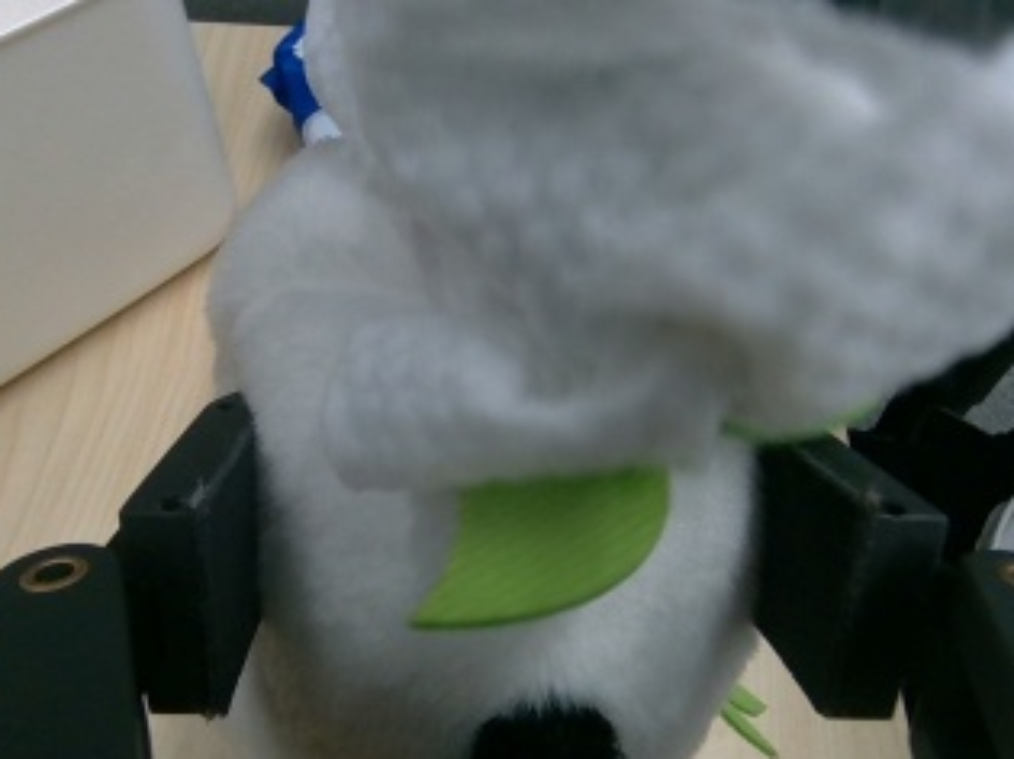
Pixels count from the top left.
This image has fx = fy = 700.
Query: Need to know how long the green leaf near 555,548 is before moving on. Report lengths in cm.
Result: 2 cm
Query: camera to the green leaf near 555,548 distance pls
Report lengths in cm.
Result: 7 cm
